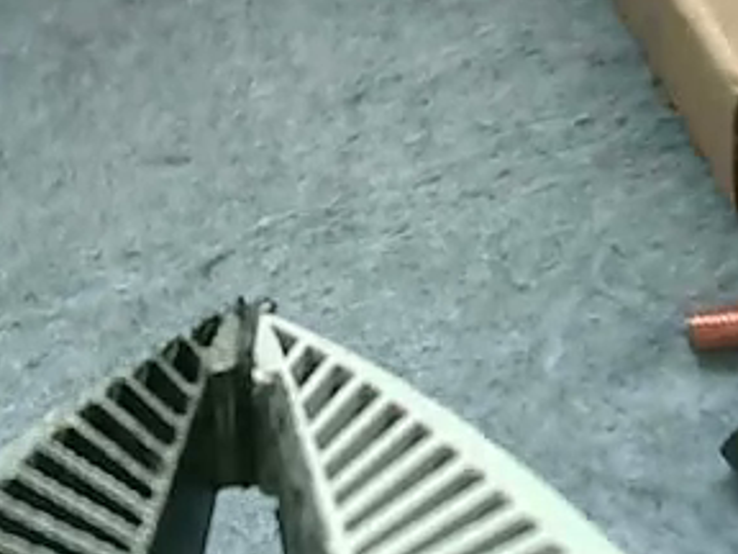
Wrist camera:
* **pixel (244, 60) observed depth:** 31.6 centimeters
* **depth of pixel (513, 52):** 29.2 centimeters
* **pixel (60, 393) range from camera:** 29.1 centimeters
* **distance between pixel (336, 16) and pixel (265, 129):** 3.8 centimeters
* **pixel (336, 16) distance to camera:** 31.3 centimeters
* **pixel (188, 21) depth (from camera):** 32.8 centimeters
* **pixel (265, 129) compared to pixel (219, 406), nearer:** pixel (219, 406)
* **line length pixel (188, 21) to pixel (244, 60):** 2.5 centimeters
